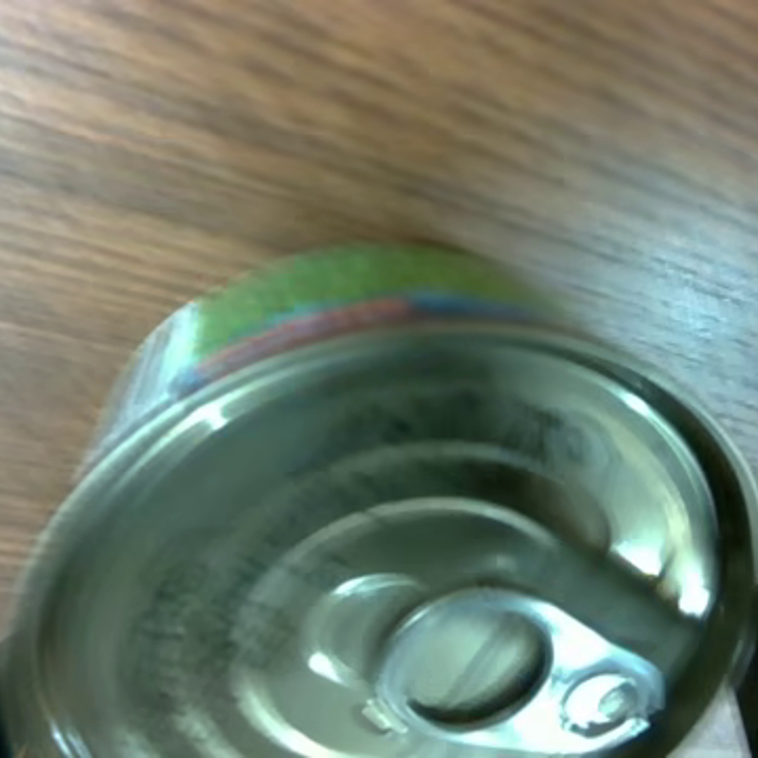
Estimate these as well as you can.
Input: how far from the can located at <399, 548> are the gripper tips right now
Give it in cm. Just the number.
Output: 3.2
